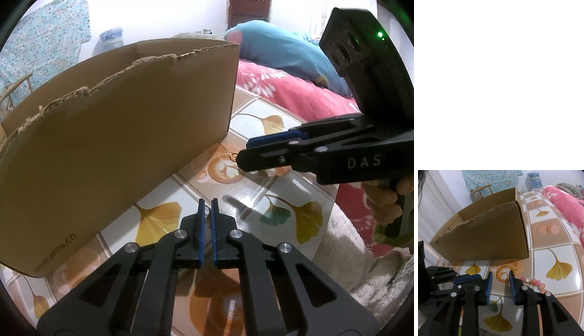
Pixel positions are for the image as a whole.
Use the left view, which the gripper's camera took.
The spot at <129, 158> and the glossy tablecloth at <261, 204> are 11.7 centimetres apart.
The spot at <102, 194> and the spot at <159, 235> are 5.5 centimetres apart.
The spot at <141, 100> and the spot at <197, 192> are 9.4 centimetres apart.
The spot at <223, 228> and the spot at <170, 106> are 8.7 centimetres apart.
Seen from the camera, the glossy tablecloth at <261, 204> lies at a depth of 13.6 centimetres.
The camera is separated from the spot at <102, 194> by 9.5 centimetres.
